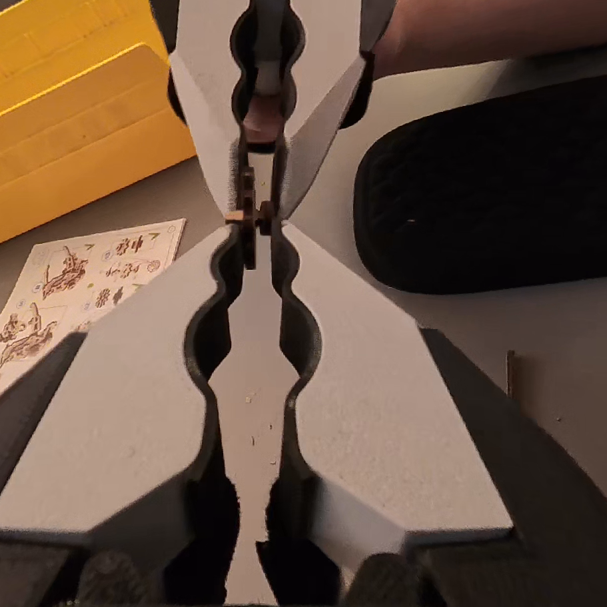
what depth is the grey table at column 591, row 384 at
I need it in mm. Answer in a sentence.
I'd say 238 mm.

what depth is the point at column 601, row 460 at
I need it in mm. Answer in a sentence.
I'd say 222 mm.

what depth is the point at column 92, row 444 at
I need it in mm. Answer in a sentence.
I'd say 74 mm.

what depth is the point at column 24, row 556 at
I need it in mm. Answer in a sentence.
I'd say 61 mm.

